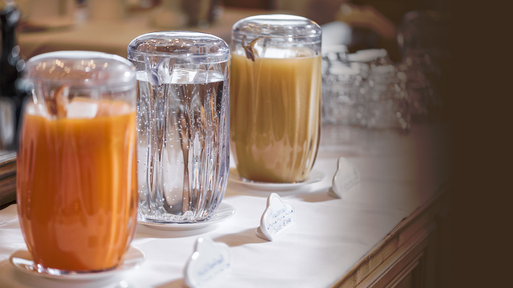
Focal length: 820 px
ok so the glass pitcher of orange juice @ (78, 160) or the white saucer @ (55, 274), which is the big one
the glass pitcher of orange juice
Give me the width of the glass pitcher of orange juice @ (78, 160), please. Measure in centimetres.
~13cm
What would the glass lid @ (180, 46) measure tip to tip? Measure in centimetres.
~13cm
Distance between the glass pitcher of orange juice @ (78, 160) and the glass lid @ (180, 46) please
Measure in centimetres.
~23cm
